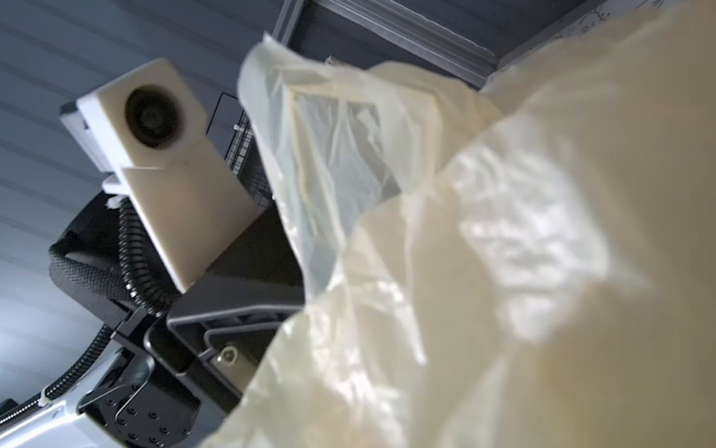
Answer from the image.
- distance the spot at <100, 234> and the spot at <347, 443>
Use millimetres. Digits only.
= 198
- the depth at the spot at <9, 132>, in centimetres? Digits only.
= 65.0
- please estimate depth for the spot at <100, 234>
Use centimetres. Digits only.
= 20.8
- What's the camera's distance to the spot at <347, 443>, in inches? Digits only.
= 2.7
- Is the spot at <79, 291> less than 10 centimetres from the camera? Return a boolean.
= False
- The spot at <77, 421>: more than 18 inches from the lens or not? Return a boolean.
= False
